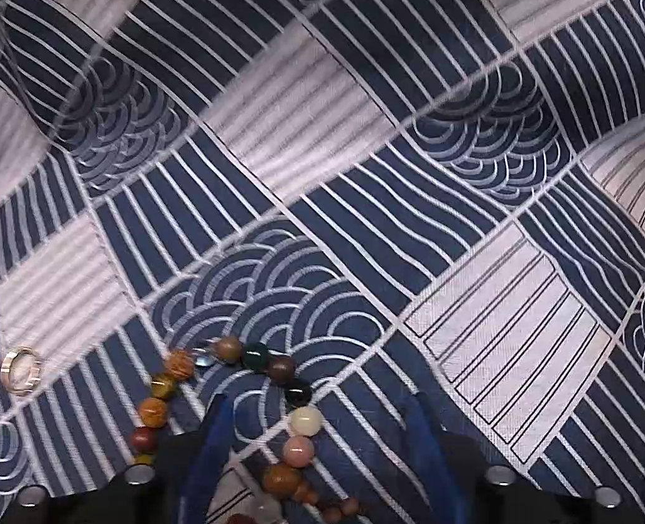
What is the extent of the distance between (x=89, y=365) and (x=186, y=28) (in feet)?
0.529

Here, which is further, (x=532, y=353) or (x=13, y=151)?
(x=13, y=151)

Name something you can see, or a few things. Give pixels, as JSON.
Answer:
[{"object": "small metal ring", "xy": [21, 369]}]

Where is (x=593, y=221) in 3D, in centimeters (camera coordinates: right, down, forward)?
(14.0, -2.5, 16.4)

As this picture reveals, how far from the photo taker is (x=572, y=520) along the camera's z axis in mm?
55

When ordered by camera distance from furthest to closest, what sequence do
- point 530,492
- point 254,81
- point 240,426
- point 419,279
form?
1. point 254,81
2. point 419,279
3. point 240,426
4. point 530,492

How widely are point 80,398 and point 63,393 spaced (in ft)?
0.033

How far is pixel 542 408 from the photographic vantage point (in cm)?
11.9

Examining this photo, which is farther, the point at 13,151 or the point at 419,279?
the point at 13,151

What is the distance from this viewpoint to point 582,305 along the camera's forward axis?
140 millimetres

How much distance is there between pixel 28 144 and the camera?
19.1 cm

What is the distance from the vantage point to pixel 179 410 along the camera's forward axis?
0.123 metres

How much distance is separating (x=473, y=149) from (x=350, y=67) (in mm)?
74

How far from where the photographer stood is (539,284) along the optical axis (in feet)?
0.475

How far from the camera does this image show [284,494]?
0.343 feet

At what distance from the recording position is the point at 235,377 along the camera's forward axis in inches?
5.12

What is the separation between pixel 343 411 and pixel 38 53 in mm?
244

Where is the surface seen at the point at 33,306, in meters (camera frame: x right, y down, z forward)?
(-0.139, 0.018, 0.148)
